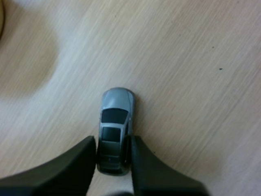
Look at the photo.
Prompt: Determine the length of the silver-grey toy car located at column 116, row 118. Use centimetres. Roughly is fine.
Response: 6 cm.

Prompt: Can the hand, opened 1 cm, get around the silver-grey toy car located at column 116, row 118? True or false?
Response: False.

Prompt: Please tell me the depth of the silver-grey toy car located at column 116, row 118 as seen from the camera. Use centimetres. Roughly is fine.
Response: 11 cm.

